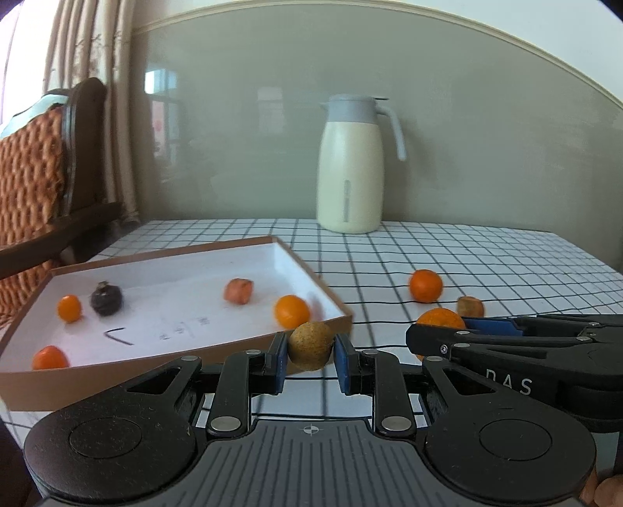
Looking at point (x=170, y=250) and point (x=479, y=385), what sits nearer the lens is point (x=479, y=385).
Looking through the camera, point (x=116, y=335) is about 249mm away.
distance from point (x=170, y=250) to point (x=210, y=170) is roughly 373mm
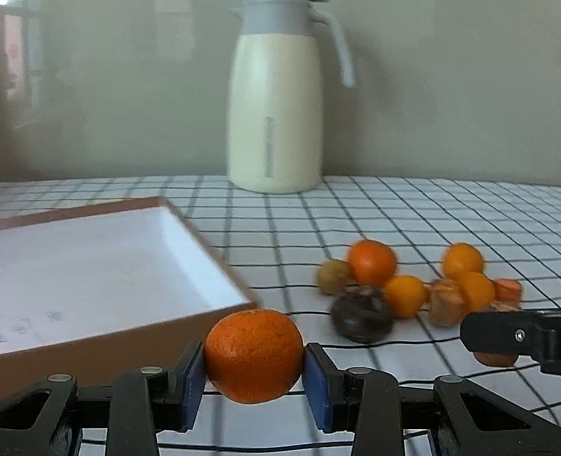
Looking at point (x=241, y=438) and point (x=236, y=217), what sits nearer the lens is point (x=241, y=438).
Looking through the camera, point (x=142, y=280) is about 323mm away.
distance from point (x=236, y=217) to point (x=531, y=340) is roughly 388mm
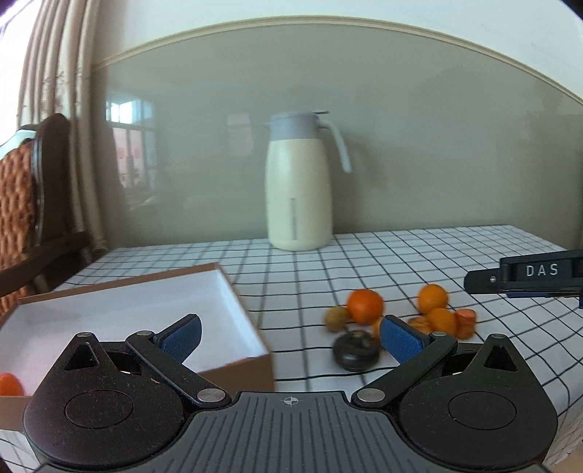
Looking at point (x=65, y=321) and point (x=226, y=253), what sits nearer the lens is point (x=65, y=321).
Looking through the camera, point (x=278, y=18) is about 500mm away.
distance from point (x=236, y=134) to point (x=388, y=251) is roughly 430mm
